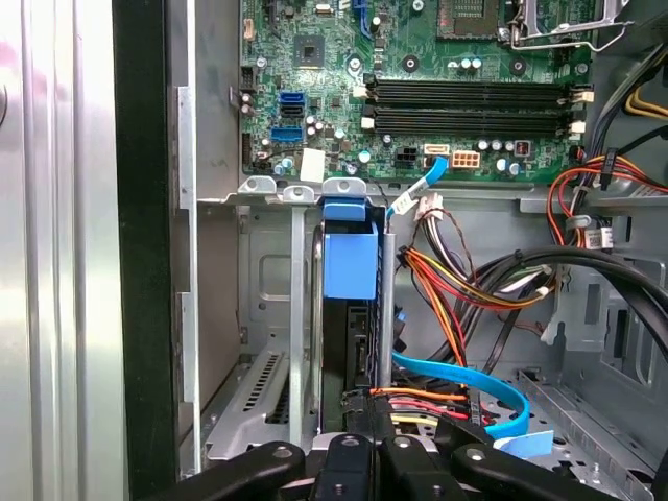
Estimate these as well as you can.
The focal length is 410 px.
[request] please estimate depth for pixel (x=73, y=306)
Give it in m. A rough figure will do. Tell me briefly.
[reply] Looks like 0.34 m.
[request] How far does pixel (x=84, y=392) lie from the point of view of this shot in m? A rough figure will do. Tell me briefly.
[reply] 0.35 m from the camera.
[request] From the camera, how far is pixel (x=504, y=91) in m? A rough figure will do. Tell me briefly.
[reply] I'd estimate 0.29 m.
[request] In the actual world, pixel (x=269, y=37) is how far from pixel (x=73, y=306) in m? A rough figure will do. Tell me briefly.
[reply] My estimate is 0.26 m.
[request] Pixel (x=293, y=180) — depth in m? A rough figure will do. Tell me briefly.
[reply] I'd say 0.30 m.
